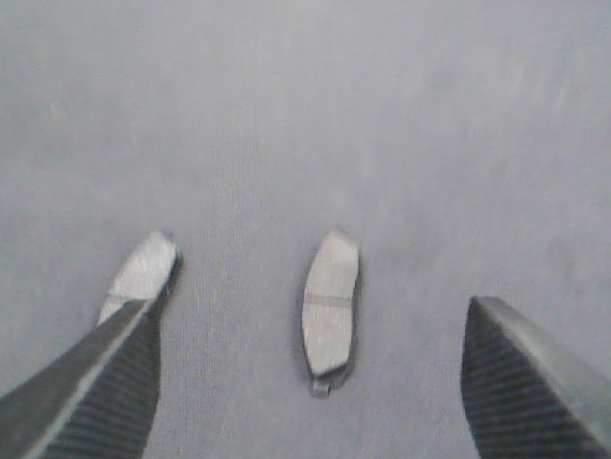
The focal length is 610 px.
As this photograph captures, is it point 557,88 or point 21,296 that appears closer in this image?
point 21,296

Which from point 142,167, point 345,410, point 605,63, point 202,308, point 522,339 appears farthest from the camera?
point 605,63

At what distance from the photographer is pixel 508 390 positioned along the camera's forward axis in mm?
98

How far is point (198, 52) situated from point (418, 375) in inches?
13.95

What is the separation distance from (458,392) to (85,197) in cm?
30.4

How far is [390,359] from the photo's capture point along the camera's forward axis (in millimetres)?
393

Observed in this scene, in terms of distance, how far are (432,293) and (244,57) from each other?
0.937 ft

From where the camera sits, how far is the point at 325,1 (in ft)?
1.976

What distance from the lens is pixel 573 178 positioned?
469mm

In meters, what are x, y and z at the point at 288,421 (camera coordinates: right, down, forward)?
(-0.010, 0.114, 0.375)

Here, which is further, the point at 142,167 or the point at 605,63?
the point at 605,63

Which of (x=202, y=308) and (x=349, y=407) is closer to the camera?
(x=349, y=407)

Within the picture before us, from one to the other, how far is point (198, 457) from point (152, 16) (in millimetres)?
421

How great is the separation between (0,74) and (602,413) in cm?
58.9

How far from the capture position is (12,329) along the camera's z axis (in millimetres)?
413

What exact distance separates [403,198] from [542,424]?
1.249ft

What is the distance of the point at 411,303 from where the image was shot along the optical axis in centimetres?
41.3

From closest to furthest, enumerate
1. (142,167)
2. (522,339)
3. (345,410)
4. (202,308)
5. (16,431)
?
1. (16,431)
2. (522,339)
3. (345,410)
4. (202,308)
5. (142,167)

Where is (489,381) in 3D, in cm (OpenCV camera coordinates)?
(3.1, 2.6, 10.6)

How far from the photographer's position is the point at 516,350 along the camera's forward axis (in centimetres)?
9.7

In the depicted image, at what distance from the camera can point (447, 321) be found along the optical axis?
0.406 meters

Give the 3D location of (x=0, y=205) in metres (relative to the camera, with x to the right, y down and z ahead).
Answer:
(-0.232, -0.018, 0.469)

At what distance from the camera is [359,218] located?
0.453 m
